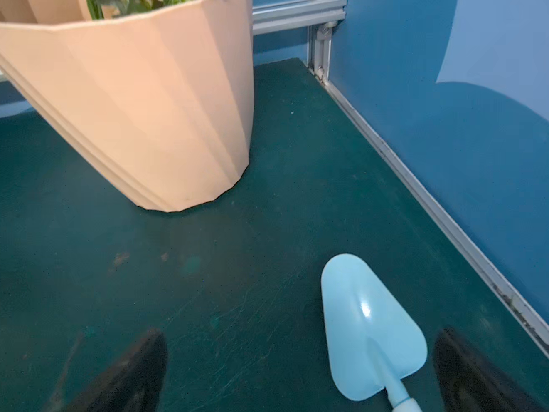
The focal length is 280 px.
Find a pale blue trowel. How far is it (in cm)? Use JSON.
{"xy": [375, 338], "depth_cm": 21.2}
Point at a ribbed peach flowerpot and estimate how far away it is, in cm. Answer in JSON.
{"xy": [139, 86], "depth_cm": 18.4}
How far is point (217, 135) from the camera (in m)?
0.246
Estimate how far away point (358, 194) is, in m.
0.318
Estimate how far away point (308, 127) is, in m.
0.398
